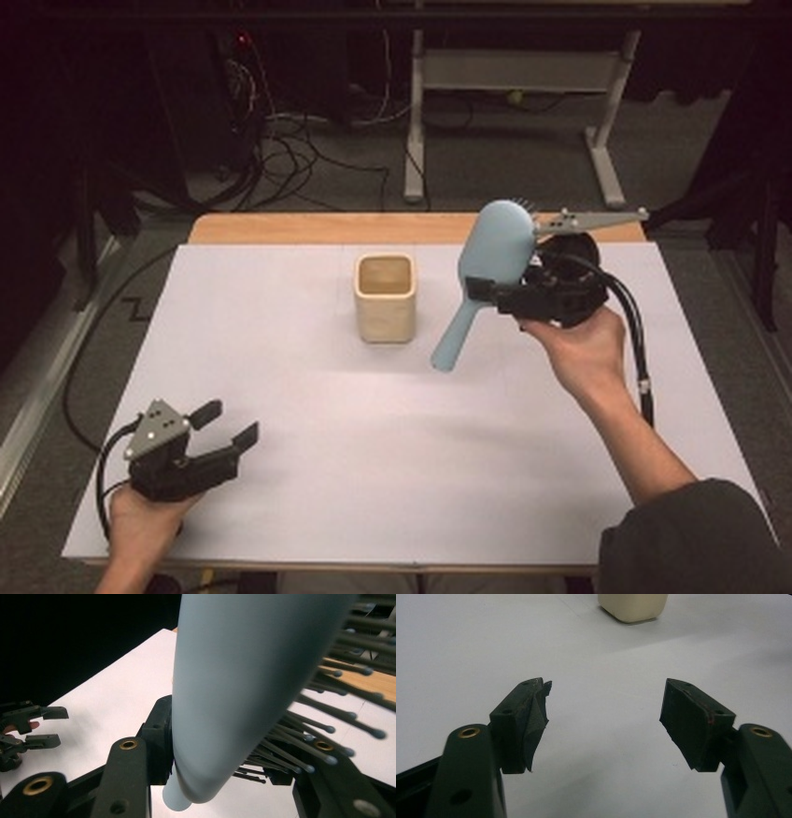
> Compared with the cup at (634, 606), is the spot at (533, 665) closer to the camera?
Yes
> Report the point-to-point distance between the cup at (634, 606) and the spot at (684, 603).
16.1 cm
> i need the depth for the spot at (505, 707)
7.8 cm
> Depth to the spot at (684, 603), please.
36.5 cm
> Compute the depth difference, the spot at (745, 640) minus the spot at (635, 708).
11.3 cm
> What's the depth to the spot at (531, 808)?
11.8 cm
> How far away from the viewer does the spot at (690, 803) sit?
12.9 cm
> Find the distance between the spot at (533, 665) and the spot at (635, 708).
11.1 cm
